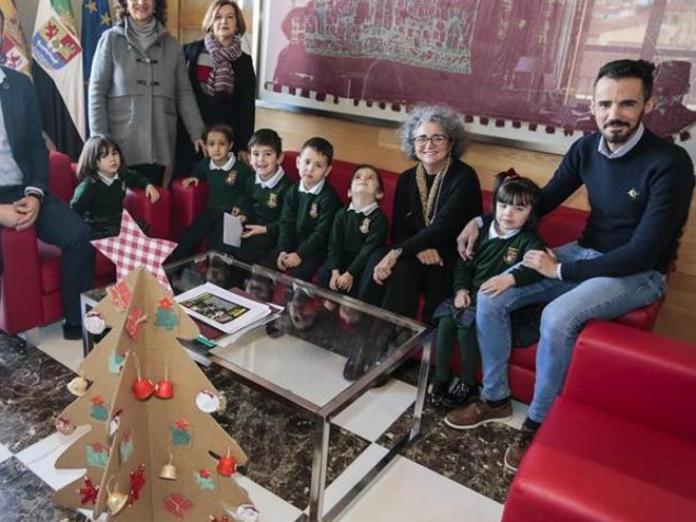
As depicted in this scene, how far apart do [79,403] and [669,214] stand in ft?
5.87

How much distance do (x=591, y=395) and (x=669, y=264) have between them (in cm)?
68

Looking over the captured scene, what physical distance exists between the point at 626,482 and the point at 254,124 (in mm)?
2610

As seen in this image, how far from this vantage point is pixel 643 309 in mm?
1953

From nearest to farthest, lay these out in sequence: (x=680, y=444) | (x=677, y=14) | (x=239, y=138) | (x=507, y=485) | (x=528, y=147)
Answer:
(x=680, y=444)
(x=507, y=485)
(x=677, y=14)
(x=528, y=147)
(x=239, y=138)

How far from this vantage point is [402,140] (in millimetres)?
2532

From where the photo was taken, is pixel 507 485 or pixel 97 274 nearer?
pixel 507 485

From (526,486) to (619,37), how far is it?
182 cm

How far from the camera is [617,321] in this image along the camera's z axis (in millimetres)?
1954

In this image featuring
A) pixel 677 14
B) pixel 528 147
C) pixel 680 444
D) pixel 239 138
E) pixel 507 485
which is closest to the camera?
pixel 680 444

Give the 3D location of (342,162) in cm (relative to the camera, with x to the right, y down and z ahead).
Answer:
(-3, -49, 299)

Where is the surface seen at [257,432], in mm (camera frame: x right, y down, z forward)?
(-306, 582, 2004)

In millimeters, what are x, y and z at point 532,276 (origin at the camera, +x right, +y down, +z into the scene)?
(636, 55, 2094)

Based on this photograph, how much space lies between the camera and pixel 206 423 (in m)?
1.35

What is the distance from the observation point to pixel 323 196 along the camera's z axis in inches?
103

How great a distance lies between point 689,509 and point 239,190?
221cm

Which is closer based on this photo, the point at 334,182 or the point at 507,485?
the point at 507,485

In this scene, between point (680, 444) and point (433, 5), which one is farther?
point (433, 5)

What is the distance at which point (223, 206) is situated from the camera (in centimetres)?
284

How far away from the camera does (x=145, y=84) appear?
9.34 feet

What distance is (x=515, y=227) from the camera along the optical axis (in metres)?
2.16

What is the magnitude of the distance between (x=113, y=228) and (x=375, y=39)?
4.94 ft

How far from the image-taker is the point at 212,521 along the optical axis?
4.82 feet
